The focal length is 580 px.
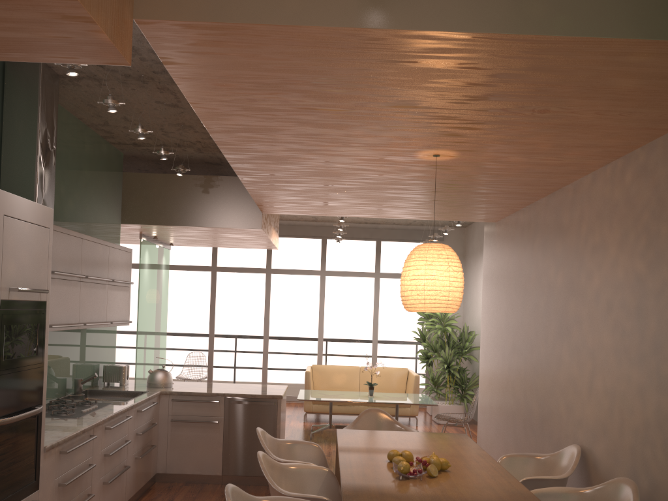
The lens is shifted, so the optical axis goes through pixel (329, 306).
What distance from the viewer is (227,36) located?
2229 mm

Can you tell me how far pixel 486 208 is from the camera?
5.57 meters

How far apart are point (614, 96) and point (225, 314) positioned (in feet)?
28.9

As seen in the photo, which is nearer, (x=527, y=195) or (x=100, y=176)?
(x=527, y=195)

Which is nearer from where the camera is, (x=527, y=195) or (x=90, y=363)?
(x=527, y=195)

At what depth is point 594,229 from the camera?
4.00m

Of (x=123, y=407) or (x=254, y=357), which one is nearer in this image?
(x=123, y=407)

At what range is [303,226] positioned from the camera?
1075 cm

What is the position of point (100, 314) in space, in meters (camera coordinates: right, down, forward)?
(-1.96, 0.07, 4.90)

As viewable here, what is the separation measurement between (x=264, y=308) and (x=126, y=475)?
6.19 metres

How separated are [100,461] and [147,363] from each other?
351cm

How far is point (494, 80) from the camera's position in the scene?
2.55 meters

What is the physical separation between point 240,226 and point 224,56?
4.01 meters

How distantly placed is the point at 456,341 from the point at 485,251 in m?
2.59

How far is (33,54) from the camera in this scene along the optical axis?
2045mm

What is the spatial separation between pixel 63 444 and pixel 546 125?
3.41 m

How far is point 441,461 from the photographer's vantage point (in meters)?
3.45

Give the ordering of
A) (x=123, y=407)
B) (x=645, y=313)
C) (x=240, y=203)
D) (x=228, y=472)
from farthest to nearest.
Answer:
1. (x=240, y=203)
2. (x=228, y=472)
3. (x=123, y=407)
4. (x=645, y=313)

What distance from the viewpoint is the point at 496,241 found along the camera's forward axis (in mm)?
6318

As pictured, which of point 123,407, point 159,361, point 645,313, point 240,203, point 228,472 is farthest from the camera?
point 159,361

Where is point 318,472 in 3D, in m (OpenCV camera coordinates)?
(-0.07, 1.10, 3.82)

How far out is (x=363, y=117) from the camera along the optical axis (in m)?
3.10

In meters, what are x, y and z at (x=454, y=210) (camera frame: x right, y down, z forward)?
(1.24, -0.96, 5.74)
